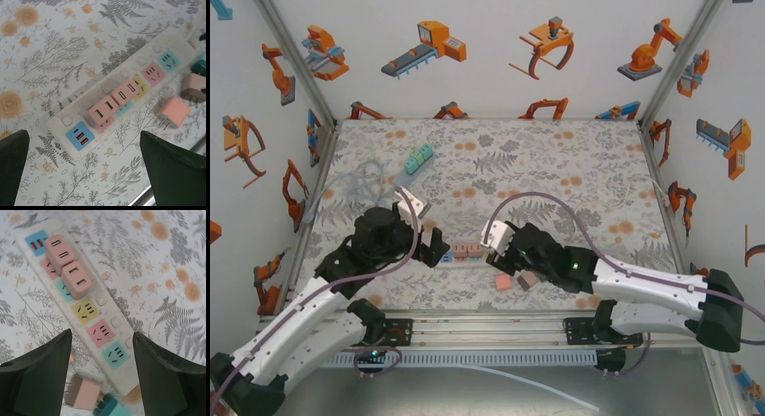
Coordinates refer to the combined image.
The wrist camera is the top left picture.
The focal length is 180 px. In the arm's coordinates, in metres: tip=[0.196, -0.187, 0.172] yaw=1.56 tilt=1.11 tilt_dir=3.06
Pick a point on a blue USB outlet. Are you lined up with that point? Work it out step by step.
Blue USB outlet: at (80, 136)
Going straight down, the gripper lands at: (73, 143)
Error right in the image ≈ 0.011 m
Error up in the image ≈ 0.010 m
Image right, in the arm's axes = (cos(yaw), sin(yaw)) = (cos(1.56), sin(1.56)) = (0.011, 1.000)
Image up, in the arm's axes = (-sin(yaw), cos(yaw)) = (-1.000, 0.011)
Move = error right * image right + error up * image up = 0.011 * (0.011, 1.000) + 0.010 * (-1.000, 0.011) = (-0.010, 0.011) m
New position = tip + move = (0.196, -0.187) + (-0.010, 0.011) = (0.186, -0.176) m
Distance to move = sqrt((-0.010)^2 + 0.011^2) = 0.015 m
Lined up (within 0.02 m)? 0.015 < 0.02, so yes
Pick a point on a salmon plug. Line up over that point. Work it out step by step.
Salmon plug: at (173, 113)
Going straight down, the gripper lands at: (73, 143)
Error right in the image ≈ 0.173 m
Error up in the image ≈ 0.053 m
Image right, in the arm's axes = (cos(yaw), sin(yaw)) = (cos(1.56), sin(1.56)) = (0.011, 1.000)
Image up, in the arm's axes = (-sin(yaw), cos(yaw)) = (-1.000, 0.011)
Move = error right * image right + error up * image up = 0.173 * (0.011, 1.000) + 0.053 * (-1.000, 0.011) = (-0.051, 0.174) m
New position = tip + move = (0.196, -0.187) + (-0.051, 0.174) = (0.145, -0.013) m
Distance to move = sqrt((-0.051)^2 + 0.174^2) = 0.181 m
Lined up before moving (within 0.02 m)? 0.181 >= 0.02, so no
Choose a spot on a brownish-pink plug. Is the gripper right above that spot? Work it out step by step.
Brownish-pink plug: at (194, 88)
Going straight down, the gripper lands at: (73, 143)
Error right in the image ≈ 0.219 m
Error up in the image ≈ 0.100 m
Image right, in the arm's axes = (cos(yaw), sin(yaw)) = (cos(1.56), sin(1.56)) = (0.011, 1.000)
Image up, in the arm's axes = (-sin(yaw), cos(yaw)) = (-1.000, 0.011)
Move = error right * image right + error up * image up = 0.219 * (0.011, 1.000) + 0.100 * (-1.000, 0.011) = (-0.098, 0.220) m
New position = tip + move = (0.196, -0.187) + (-0.098, 0.220) = (0.098, 0.033) m
Distance to move = sqrt((-0.098)^2 + 0.220^2) = 0.241 m
Lined up (within 0.02 m)? 0.241 >= 0.02, so no
